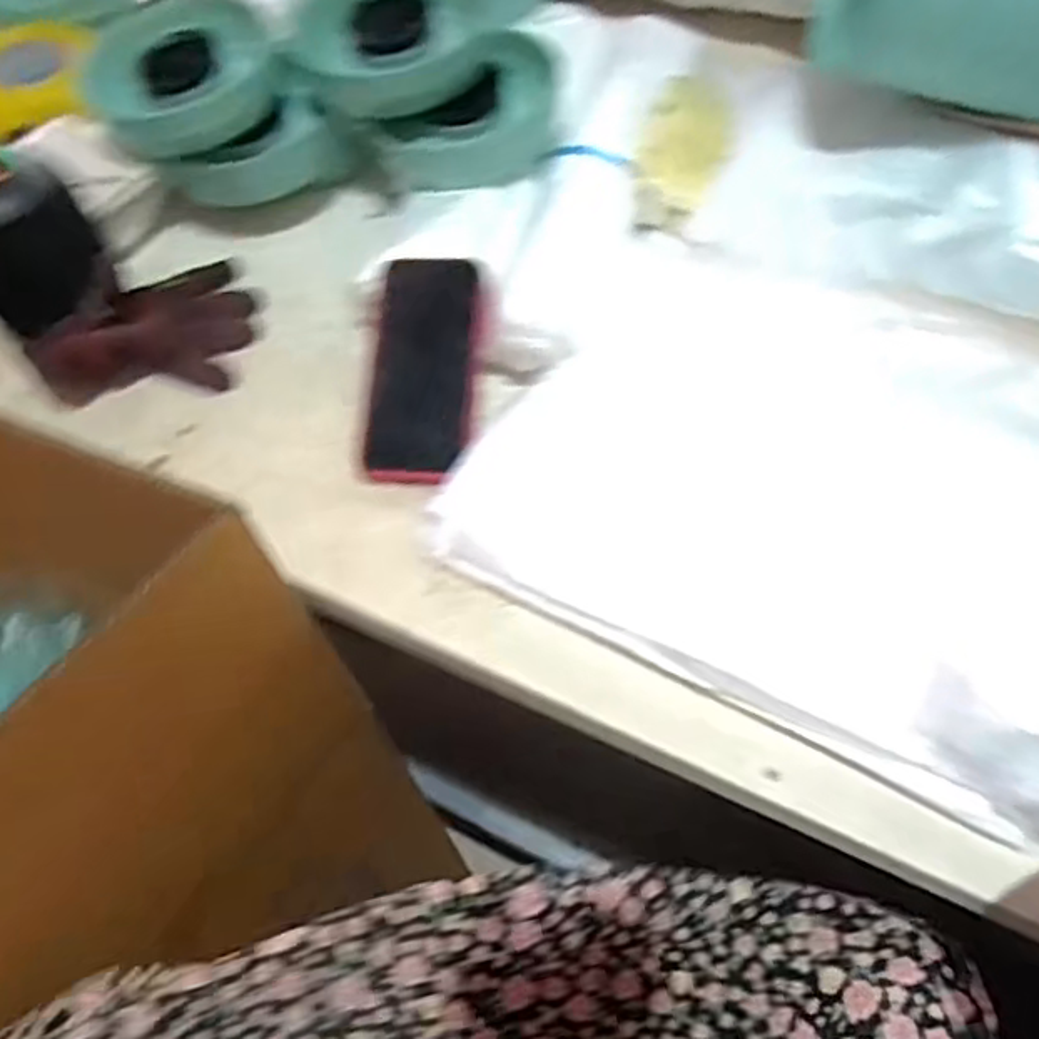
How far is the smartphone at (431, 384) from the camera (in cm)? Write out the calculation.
Edge pixels: (437, 258), (412, 484)
Physical span across the view ≈ 16.0 cm
Apparent span = √((437 − 412)² + (484 − 258)²) = 227 px
Focal length ≈ 940 px
Distance = focal length × physical span ÷ apparent span = 940 × 16.0 ÷ 227 = 66.3 cm
